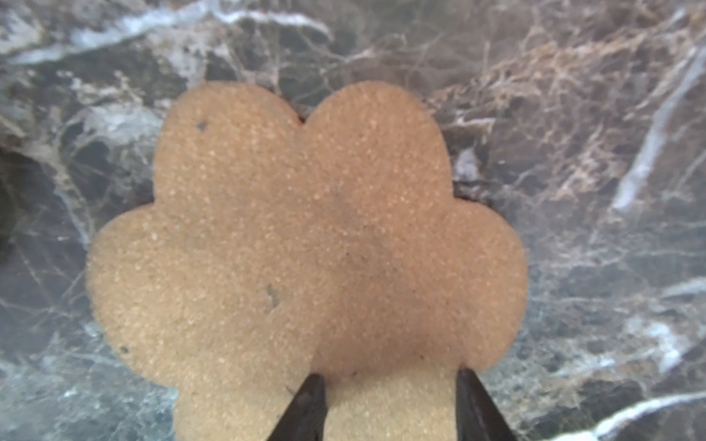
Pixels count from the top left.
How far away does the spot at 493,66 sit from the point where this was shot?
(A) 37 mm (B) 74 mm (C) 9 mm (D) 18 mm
B
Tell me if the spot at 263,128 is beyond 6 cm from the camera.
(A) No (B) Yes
B
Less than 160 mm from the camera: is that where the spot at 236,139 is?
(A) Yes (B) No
A
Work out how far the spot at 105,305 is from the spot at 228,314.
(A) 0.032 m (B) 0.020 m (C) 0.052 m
A
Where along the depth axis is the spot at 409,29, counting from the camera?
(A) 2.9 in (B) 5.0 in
A
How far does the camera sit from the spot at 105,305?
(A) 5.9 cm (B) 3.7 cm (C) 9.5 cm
C
